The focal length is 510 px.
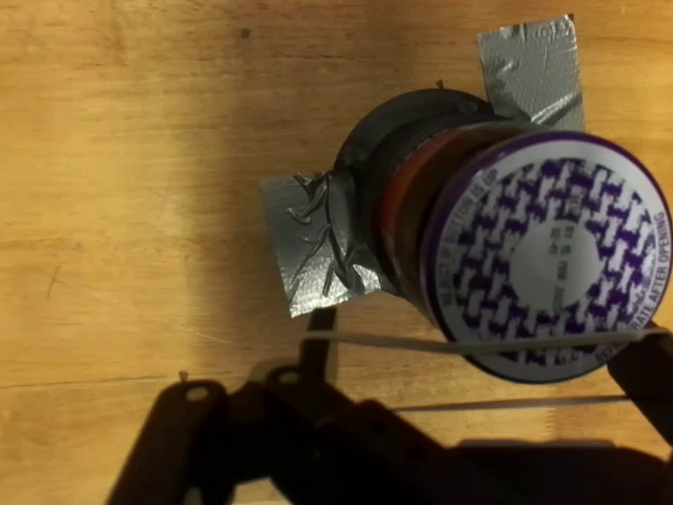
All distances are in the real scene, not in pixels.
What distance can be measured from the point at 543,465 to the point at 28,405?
0.270 metres

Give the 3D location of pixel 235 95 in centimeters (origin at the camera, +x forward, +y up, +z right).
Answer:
(24.0, 7.2, -4.6)

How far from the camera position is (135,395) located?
275mm

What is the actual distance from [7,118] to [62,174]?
0.031 m

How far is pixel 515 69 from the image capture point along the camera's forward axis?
241 mm

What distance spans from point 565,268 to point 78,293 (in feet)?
0.752

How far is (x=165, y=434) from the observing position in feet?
0.321

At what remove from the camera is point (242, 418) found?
111mm

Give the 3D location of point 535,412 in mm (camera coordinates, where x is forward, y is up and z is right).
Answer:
(290, -93, 116)

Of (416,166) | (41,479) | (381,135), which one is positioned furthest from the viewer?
(41,479)

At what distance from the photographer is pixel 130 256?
0.257m

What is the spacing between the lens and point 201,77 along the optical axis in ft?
0.781

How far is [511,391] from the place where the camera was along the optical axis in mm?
286

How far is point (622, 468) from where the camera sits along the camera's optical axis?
8.6cm

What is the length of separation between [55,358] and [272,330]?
0.107 metres

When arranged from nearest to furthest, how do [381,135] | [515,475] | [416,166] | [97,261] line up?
1. [515,475]
2. [416,166]
3. [381,135]
4. [97,261]

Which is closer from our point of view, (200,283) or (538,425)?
(200,283)

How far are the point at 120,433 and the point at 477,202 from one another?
24.4 cm

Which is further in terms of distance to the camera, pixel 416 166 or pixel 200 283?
pixel 200 283

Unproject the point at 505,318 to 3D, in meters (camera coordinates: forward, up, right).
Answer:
(0.119, -0.016, 0.040)

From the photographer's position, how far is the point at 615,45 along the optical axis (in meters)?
0.240

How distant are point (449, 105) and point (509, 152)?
0.435ft

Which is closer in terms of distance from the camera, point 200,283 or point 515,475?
point 515,475
